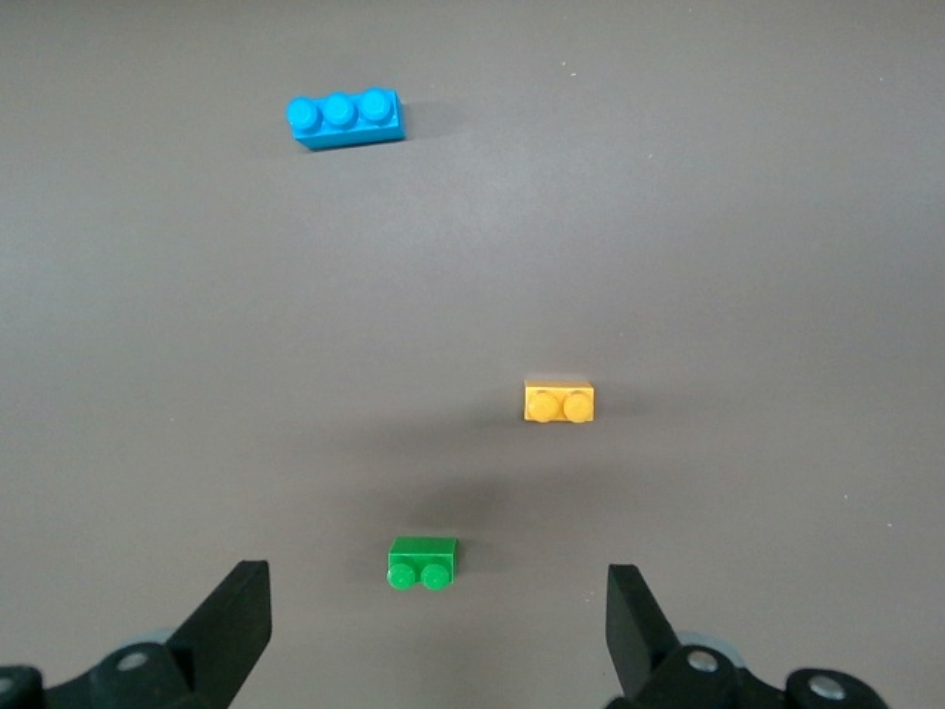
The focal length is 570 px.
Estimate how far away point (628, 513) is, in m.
0.572
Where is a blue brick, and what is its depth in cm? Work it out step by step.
Pixel: (340, 118)
Edge pixels: (291, 125), (400, 111)
Apparent size = √((400 - 291)² + (125 - 111)²) = 110 px
Actual size ≈ 9.4 cm
Distance = focal length × actual size / apparent size = 570 × 9.4 / 110 = 48.7 cm
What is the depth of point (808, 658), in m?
0.587
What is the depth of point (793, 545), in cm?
57.0
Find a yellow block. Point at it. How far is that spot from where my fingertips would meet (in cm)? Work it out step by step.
Where the fingertips would meet: pixel (441, 577), depth ≈ 16.4 cm
Yellow block: pixel (550, 399), depth ≈ 51.4 cm
Forward = object depth - fingertip depth = 51.4 - 16.4 = 35.0 cm
Right of the fingertips ≈ 7.6 cm
Down from the fingertips ≈ -2.8 cm
Straight-line distance = √(forward² + right² + down²) = √(35.0² + 7.6² + (-2.8)²) = 35.9 cm
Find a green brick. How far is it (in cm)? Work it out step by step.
Pixel: (424, 560)
Edge pixels: (389, 564), (455, 564)
Apparent size = 455 - 389 = 66 px
Actual size ≈ 6.3 cm
Distance = focal length × actual size / apparent size = 570 × 6.3 / 66 = 54.4 cm
